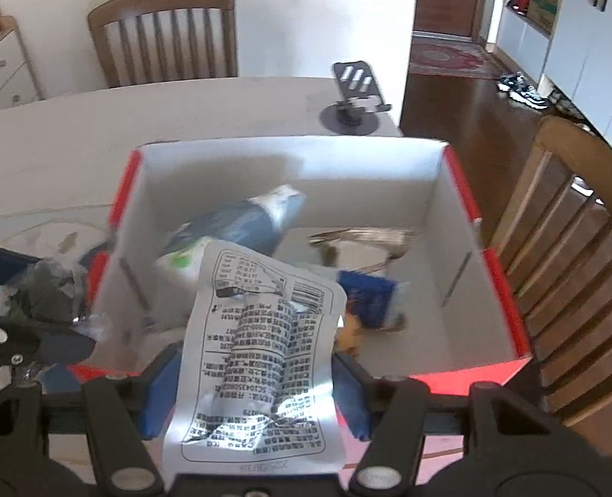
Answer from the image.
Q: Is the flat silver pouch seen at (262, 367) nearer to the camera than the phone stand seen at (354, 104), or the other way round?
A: the flat silver pouch
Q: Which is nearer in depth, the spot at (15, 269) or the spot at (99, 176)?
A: the spot at (15, 269)
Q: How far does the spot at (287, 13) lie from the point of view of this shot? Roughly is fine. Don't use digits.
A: one hundred fourteen centimetres
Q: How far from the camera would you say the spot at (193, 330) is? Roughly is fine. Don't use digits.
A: fifteen centimetres
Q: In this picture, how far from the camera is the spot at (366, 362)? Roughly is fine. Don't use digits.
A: thirty-three centimetres
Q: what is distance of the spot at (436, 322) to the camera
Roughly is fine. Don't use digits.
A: thirty-six centimetres
